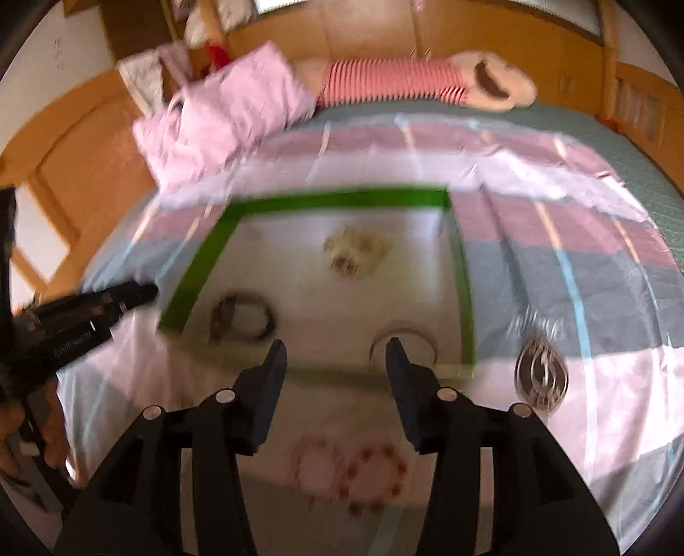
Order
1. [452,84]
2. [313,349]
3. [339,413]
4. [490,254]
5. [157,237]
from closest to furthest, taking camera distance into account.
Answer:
[339,413] → [313,349] → [490,254] → [157,237] → [452,84]

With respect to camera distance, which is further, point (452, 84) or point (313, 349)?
point (452, 84)

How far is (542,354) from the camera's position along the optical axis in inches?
6.99

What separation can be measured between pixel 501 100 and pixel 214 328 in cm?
97.9

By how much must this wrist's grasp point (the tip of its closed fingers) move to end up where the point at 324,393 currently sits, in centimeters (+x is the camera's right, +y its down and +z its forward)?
(-1.3, 6.6, 9.3)

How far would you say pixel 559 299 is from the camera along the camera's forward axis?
22.1cm

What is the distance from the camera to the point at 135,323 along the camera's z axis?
1.052 ft

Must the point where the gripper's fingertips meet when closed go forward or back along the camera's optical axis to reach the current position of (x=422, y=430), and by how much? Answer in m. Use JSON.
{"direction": "back", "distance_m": 0.067}

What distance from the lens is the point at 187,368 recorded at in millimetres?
261

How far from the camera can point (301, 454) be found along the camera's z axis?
0.189 m

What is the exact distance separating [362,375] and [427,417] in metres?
0.106

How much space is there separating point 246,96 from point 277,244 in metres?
0.564

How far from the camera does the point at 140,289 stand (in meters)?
0.156

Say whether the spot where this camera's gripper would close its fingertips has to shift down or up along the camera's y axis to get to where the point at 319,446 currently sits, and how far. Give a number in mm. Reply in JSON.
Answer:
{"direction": "down", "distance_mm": 105}

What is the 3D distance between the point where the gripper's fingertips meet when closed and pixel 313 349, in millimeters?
130

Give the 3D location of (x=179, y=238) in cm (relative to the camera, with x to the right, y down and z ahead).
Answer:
(-30.5, -7.9, 43.9)

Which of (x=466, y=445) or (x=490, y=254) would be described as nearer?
(x=466, y=445)

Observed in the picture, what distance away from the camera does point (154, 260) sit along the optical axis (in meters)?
0.415

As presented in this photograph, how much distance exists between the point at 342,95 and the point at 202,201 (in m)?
0.641

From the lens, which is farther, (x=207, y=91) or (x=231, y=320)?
(x=207, y=91)

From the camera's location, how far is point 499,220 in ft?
0.991

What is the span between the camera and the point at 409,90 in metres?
0.734

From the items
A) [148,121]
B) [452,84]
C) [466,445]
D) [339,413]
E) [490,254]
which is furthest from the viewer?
[452,84]

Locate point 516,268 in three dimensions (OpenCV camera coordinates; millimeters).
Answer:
(202, -12, 248)

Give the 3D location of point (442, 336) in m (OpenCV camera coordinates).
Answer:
(0.100, 0.055, 0.233)

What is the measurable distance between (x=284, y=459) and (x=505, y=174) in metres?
0.534

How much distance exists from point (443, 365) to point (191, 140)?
2.490ft
